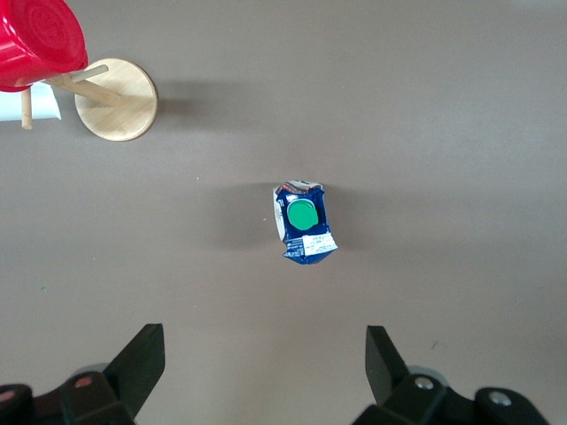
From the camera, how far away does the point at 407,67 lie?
54.1 cm

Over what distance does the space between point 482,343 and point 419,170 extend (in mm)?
341

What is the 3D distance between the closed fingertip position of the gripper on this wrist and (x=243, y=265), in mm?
427

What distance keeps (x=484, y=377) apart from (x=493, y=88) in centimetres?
51.5

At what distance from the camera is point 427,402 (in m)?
0.096

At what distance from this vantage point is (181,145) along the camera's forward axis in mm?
552

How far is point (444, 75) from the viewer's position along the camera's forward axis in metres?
0.544

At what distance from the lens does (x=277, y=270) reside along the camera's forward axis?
58.9 centimetres

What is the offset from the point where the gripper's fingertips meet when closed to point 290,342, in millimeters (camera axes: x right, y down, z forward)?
(17, 162, 447)

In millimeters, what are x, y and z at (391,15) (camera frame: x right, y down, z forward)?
(163, -312, 528)

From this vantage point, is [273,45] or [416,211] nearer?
[273,45]

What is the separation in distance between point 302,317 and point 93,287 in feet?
1.198

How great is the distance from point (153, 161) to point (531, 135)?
62.1 centimetres

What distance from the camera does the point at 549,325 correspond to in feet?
2.027

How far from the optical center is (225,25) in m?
0.525

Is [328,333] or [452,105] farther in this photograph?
[328,333]

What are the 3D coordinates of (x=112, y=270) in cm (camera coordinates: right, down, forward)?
(-29.6, 9.2, 58.3)

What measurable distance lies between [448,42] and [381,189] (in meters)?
0.253

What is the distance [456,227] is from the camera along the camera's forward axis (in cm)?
58.4

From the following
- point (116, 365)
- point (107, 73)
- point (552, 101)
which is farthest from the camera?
point (552, 101)

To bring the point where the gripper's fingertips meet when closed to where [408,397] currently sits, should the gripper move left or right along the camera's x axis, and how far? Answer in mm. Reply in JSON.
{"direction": "right", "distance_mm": 45}

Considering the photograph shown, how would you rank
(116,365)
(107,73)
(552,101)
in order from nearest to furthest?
(116,365) → (107,73) → (552,101)

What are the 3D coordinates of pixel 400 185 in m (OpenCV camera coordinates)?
(0.189, -0.051, 0.570)

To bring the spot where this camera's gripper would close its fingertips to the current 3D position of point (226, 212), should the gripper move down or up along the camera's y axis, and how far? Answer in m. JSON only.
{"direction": "up", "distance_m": 0.068}

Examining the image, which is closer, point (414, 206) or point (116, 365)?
point (116, 365)

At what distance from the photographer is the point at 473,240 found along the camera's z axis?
0.589 meters

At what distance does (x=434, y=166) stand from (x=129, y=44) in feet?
1.713
